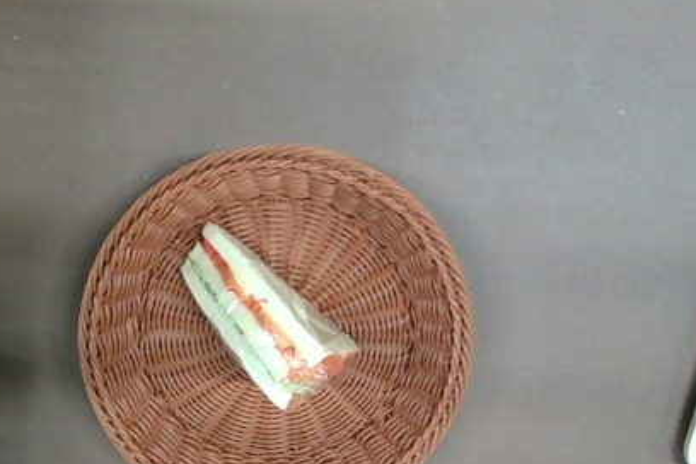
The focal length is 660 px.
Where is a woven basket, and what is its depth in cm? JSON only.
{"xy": [335, 227], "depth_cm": 52.0}
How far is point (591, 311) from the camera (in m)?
0.548
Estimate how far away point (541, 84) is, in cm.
50.5
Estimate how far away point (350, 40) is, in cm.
49.6
